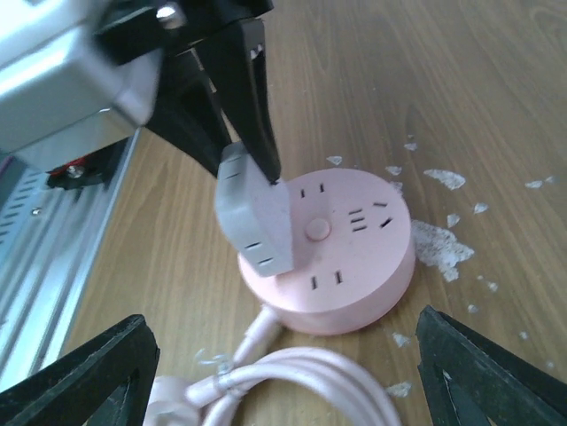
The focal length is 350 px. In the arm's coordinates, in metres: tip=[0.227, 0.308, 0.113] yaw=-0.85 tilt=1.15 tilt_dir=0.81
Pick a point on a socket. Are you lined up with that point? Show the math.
Socket: pixel (351, 224)
Spot straight below the gripper: (323, 395)
Offset right in the picture ≈ 0.024 m
Offset up in the picture ≈ 0.084 m
Picture right, in the arm's axes = (cos(yaw), sin(yaw)) = (cos(-0.85), sin(-0.85)) = (0.660, -0.751)
Picture up, in the arm's axes = (-sin(yaw), cos(yaw)) = (0.751, 0.660)
Move = offset right × picture right + offset up × picture up = 0.024 × (0.660, -0.751) + 0.084 × (0.751, 0.660) = (0.079, 0.037) m
New position = tip + move = (0.227, 0.308) + (0.079, 0.037) = (0.306, 0.345) m
Distance to move = √(0.079² + 0.037²) = 0.087 m
Lined up (within 0.02 m)? 0.087 ≥ 0.02, so no
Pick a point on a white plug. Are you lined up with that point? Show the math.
White plug: pixel (251, 206)
Spot straight below the gripper: (323, 395)
Offset right in the picture ≈ -0.017 m
Offset up in the picture ≈ 0.061 m
Picture right, in the arm's axes = (cos(yaw), sin(yaw)) = (cos(-0.85), sin(-0.85)) = (0.660, -0.751)
Picture up, in the arm's axes = (-sin(yaw), cos(yaw)) = (0.751, 0.660)
Move = offset right × picture right + offset up × picture up = -0.017 × (0.660, -0.751) + 0.061 × (0.751, 0.660) = (0.035, 0.053) m
New position = tip + move = (0.227, 0.308) + (0.035, 0.053) = (0.262, 0.361) m
Distance to move = √(0.035² + 0.053²) = 0.064 m
Lined up (within 0.02 m)? 0.064 ≥ 0.02, so no
